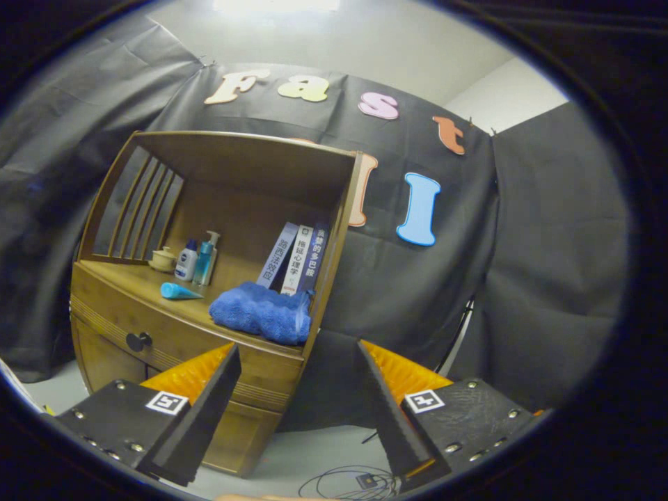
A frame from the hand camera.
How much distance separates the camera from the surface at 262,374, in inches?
12.3 inches
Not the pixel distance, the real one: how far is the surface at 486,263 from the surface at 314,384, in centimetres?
103.4 centimetres
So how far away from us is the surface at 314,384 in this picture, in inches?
31.2 inches
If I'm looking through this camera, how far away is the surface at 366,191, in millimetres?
837 millimetres
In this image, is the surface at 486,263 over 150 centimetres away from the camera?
no
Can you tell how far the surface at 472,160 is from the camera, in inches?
38.4 inches
